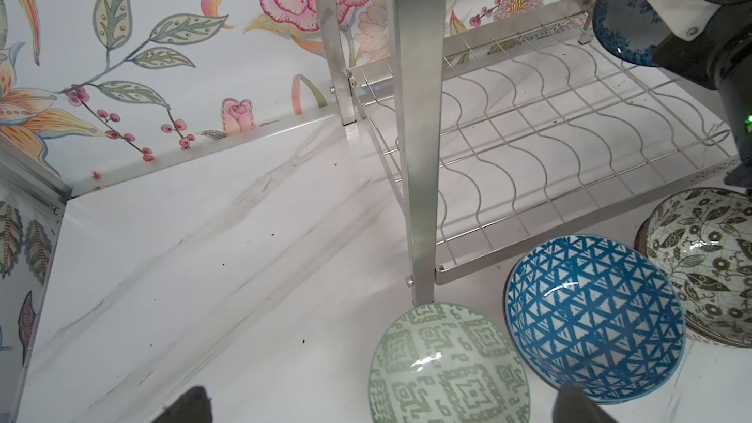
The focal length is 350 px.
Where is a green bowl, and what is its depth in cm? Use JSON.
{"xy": [450, 401], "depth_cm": 29.7}
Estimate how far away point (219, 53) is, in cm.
44.8
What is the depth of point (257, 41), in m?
0.452
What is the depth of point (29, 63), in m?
0.389
